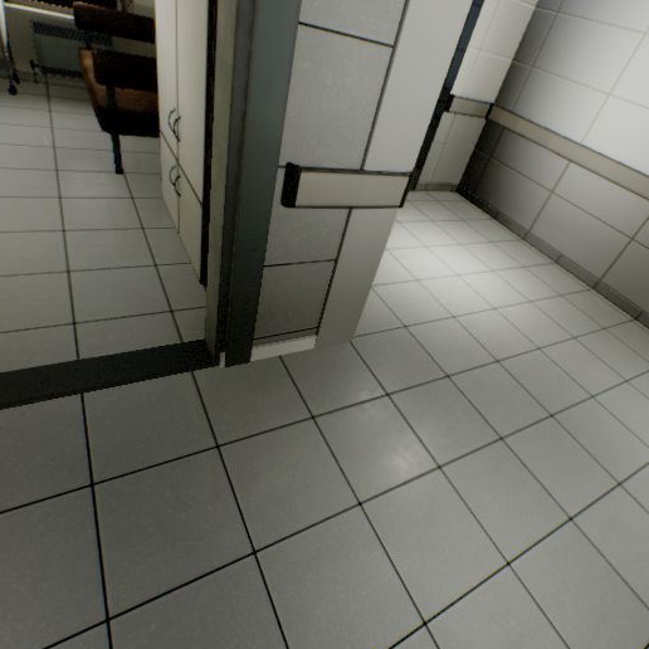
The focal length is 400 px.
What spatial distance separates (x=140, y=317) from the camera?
2443 millimetres

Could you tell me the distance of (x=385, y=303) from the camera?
309cm

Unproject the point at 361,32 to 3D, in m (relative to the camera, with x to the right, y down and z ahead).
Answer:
(0.14, -1.06, 1.45)

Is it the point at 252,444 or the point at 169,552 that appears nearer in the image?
the point at 169,552

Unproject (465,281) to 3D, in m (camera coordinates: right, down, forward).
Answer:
(1.32, -0.40, 3.65)

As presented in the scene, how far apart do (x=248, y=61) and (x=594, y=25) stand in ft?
14.0

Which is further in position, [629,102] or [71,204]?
[629,102]

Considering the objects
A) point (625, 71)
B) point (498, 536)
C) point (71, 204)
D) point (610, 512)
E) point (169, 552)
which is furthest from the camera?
point (625, 71)

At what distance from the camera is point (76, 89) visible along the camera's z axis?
5.15m

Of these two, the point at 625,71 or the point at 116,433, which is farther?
the point at 625,71

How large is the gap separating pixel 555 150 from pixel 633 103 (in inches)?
29.8

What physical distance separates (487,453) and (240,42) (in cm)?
220

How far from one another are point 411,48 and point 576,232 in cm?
356

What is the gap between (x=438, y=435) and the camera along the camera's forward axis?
223cm

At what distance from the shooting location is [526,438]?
7.69ft

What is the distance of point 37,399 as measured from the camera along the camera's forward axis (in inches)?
74.6

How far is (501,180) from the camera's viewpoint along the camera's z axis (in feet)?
16.1

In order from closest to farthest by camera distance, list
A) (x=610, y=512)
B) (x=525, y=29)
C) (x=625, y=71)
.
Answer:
(x=610, y=512), (x=625, y=71), (x=525, y=29)

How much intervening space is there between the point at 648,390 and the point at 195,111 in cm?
365

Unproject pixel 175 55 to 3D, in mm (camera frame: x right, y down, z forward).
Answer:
(-831, -1510, 2303)

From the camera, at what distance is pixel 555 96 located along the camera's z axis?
417cm

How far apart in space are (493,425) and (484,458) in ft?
0.88

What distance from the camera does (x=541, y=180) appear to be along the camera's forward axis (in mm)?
4440
